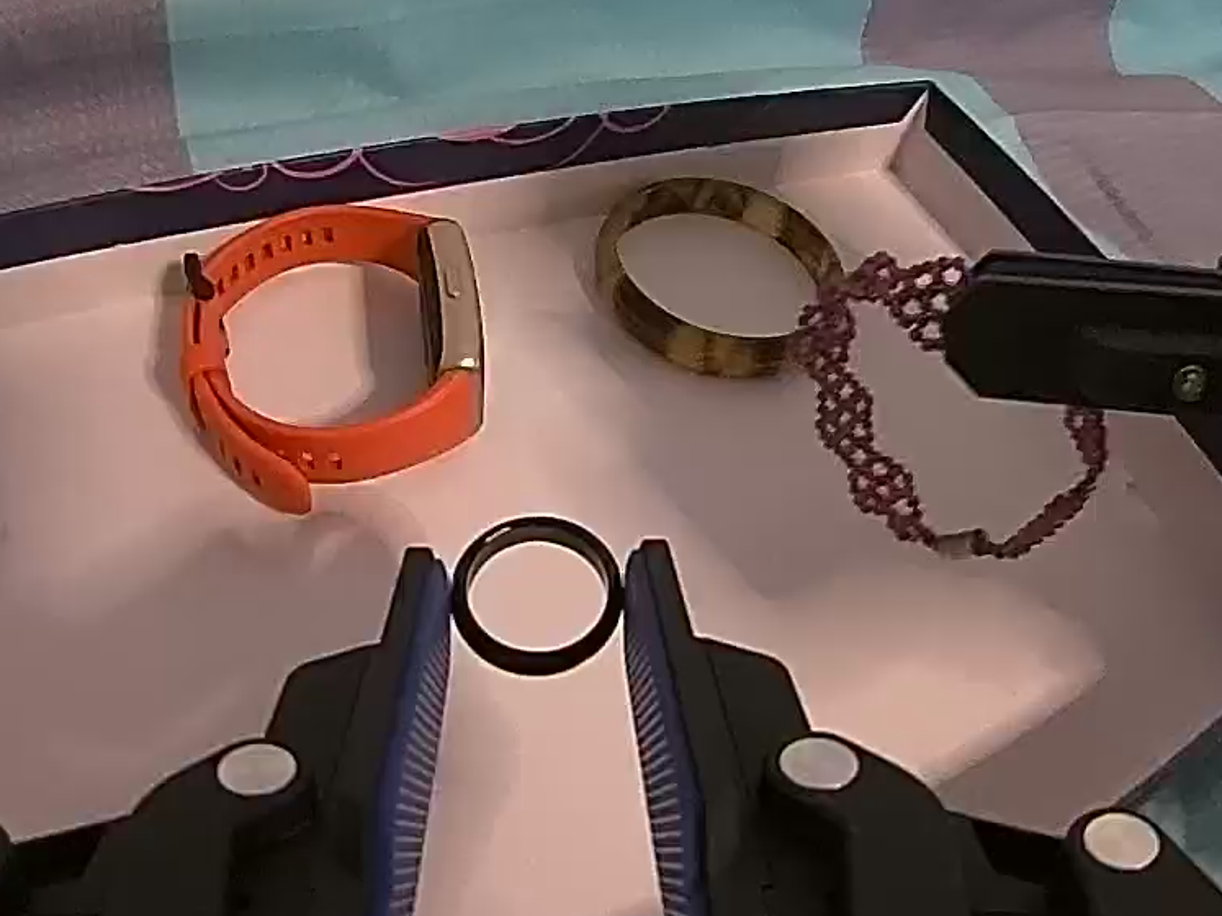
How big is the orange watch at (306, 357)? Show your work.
Physical span ≈ 6.0 cm
Opposite edges: (190, 408), (477, 284)
Apparent span = √((477 - 190)² + (408 - 284)²) = 313 px
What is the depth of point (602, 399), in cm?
21.3
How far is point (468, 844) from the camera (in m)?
0.146
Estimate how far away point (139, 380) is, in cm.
20.0
